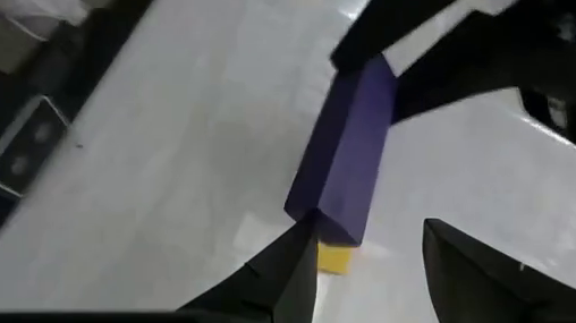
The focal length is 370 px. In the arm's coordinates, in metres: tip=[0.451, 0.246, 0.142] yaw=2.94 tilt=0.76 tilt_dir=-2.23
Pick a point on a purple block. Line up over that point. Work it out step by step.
Purple block: at (347, 158)
Going straight down, the gripper lands at: (350, 244)
Gap right in the image ≈ -0.003 m
Gap up in the image ≈ 0.027 m
Image right, in the arm's axes = (cos(yaw), sin(yaw)) = (cos(2.94), sin(2.94)) = (-0.980, 0.200)
Image up, in the arm's axes = (-sin(yaw), cos(yaw)) = (-0.200, -0.980)
Move = gap right × image right + gap up × image up = -0.003 × (-0.980, 0.200) + 0.027 × (-0.200, -0.980) = (-0.002, -0.027) m
New position = tip + move = (0.451, 0.246) + (-0.002, -0.027) = (0.449, 0.219) m
Distance to move = √((-0.002)² + (-0.027)²) = 0.027 m
Lined up already (within 0.02 m)? 0.027 ≥ 0.02, so no
